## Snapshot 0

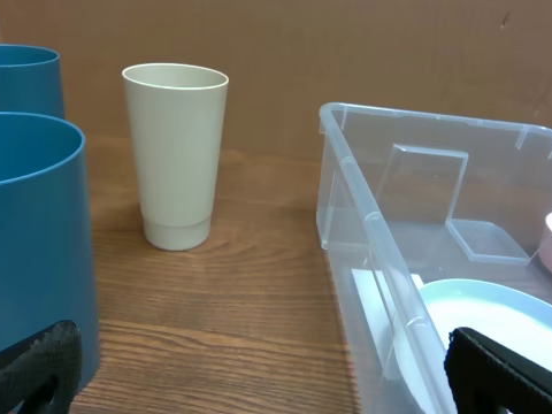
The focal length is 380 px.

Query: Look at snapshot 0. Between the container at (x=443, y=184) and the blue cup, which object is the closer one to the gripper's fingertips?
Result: the blue cup
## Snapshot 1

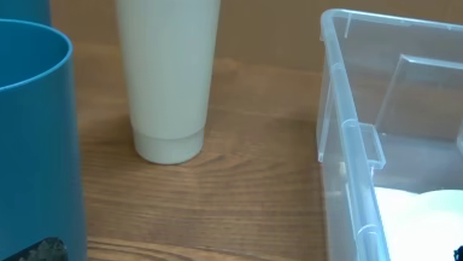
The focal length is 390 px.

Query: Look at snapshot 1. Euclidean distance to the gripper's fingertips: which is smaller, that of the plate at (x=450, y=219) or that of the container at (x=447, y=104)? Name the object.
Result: the plate
